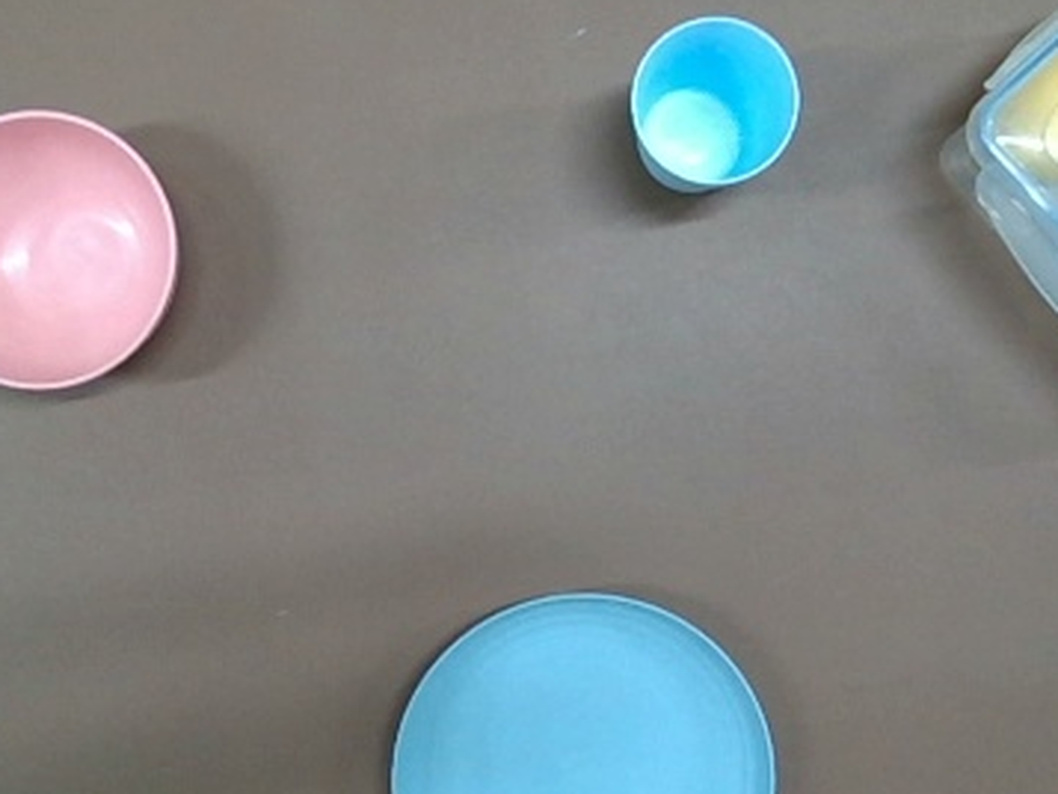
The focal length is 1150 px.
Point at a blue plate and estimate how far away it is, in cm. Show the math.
Position in the image: (585, 777)
Edge pixels: (389, 782), (777, 782)
Apparent size = 777 - 389 = 388 px
Real size ≈ 20.5 cm
Distance = focal length × real size / apparent size = 1150 × 20.5 / 388 = 60.8 cm
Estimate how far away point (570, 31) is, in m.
0.60
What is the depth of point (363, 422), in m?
0.61
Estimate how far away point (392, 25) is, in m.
0.60
